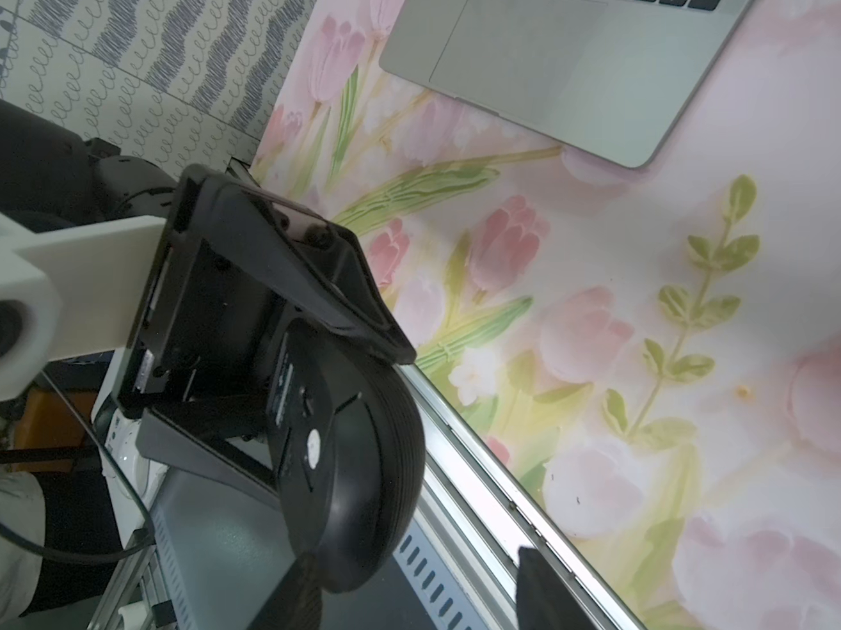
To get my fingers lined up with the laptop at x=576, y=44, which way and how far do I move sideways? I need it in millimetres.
116 mm right
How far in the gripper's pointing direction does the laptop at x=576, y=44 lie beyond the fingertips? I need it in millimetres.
308 mm
